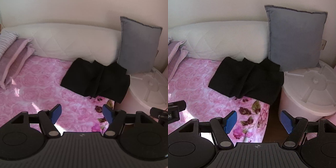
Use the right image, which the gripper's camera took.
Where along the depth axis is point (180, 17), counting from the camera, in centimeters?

78.5 centimeters

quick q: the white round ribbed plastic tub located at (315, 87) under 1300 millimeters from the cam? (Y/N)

Y

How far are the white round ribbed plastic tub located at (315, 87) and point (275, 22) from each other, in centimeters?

43.6 centimeters

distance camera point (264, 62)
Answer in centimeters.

65.7 centimeters

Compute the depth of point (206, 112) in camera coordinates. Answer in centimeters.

53.4 centimeters

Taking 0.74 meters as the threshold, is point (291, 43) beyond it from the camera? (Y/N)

N

